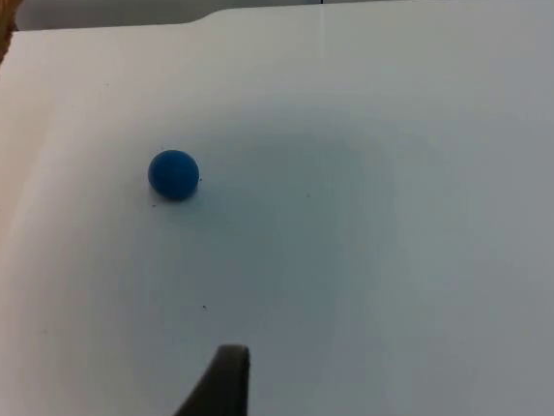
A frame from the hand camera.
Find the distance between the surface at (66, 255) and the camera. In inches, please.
Around 18.6 inches.
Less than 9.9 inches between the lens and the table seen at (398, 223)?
Nope.
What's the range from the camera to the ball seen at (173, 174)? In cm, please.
Around 48.7 centimeters.
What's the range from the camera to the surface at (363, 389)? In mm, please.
Around 388 millimeters.
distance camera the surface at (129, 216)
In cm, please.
Around 50.2 centimeters.
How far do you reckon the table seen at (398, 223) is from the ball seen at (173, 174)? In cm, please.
Around 19.1 centimeters.
